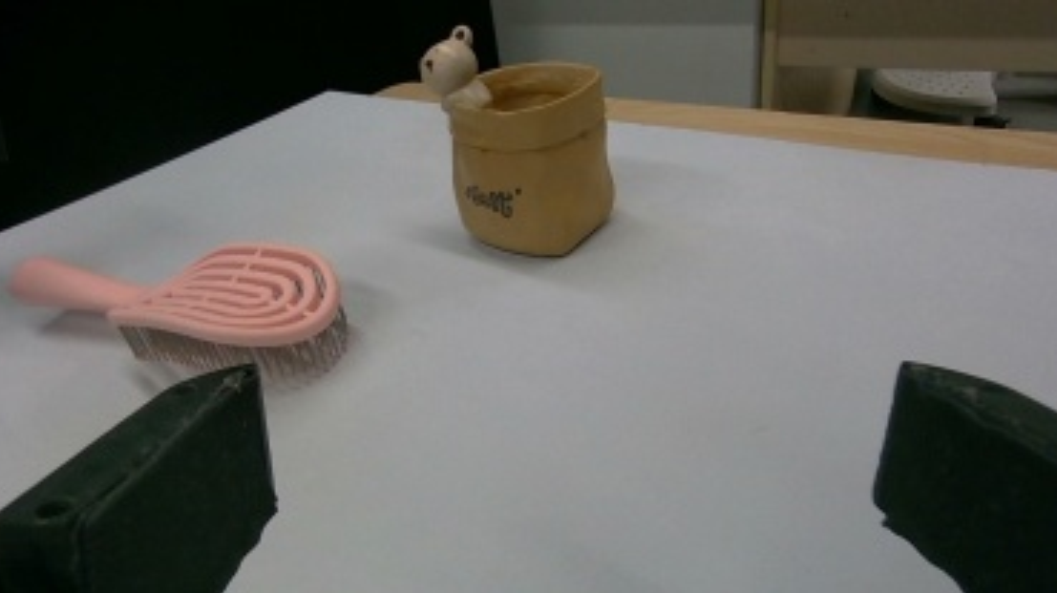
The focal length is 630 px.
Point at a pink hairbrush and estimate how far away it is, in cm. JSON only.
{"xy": [247, 307], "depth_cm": 27.2}
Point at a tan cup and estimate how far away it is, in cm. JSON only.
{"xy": [531, 147], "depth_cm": 28.2}
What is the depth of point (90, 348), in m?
0.33
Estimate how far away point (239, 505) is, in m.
0.08
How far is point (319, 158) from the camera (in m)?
0.51
